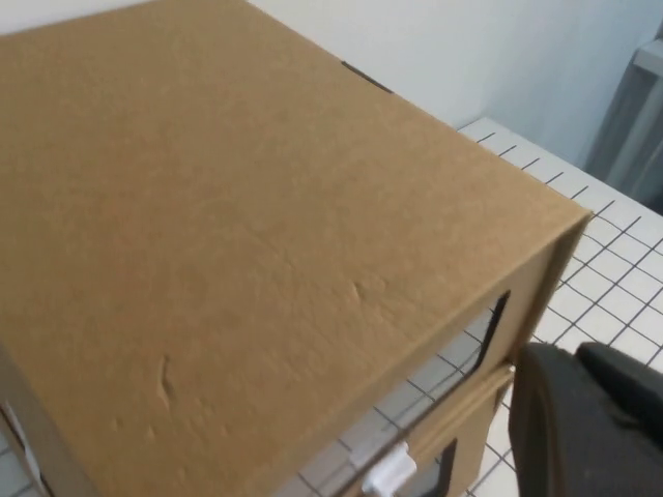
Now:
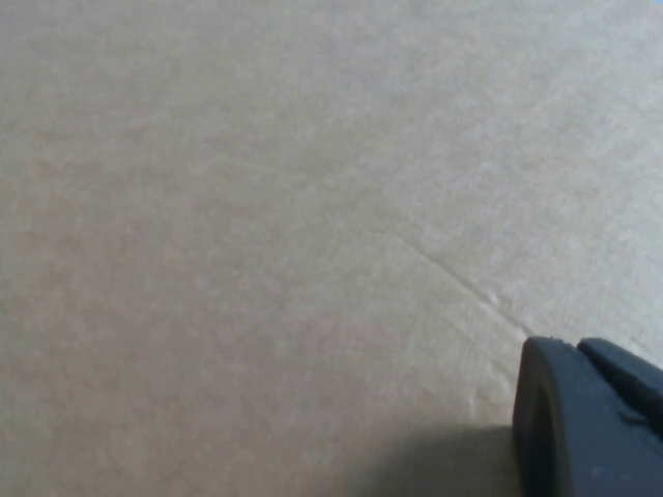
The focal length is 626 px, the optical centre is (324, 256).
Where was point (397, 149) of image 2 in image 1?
[256, 181]
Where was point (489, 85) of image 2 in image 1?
[315, 152]
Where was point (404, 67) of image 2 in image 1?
[271, 142]
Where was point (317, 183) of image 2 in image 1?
[212, 194]
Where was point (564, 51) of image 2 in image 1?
[364, 136]
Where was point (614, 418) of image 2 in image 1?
on the gripper
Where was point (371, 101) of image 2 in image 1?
[249, 158]
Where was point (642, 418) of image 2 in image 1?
on the gripper
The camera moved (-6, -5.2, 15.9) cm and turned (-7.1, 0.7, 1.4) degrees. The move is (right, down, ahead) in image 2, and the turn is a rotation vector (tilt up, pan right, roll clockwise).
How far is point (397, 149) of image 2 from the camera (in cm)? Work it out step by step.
In image 1: (256, 181)
Lens distortion: small
Without the rotation = (256, 181) rotated by (7.1, -0.7, -1.4) degrees = (244, 102)
Disparity in x = 244 - 397 = -153 px
Pixels from centre = 244 - 324 = -80 px
Depth = (focal length · move right - pixels from centre · move ahead) / disparity = (626 · (-6) - (-80) · 15.9) / (-153) = (-3756 - (-1272)) / (-153) = -2484 / (-153) = 16.2 cm
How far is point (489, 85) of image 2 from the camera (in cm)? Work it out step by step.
In image 1: (315, 152)
Lens distortion: small
Without the rotation = (315, 152) rotated by (7.1, -0.7, -1.4) degrees = (303, 71)
Disparity in x = 303 - 489 = -186 px
Pixels from centre = 303 - 324 = -21 px
Depth = (focal length · move right - pixels from centre · move ahead) / disparity = (626 · (-6) - (-21) · 15.9) / (-186) = (-3756 - (-333.9)) / (-186) = -3422.1 / (-186) = 18.4 cm
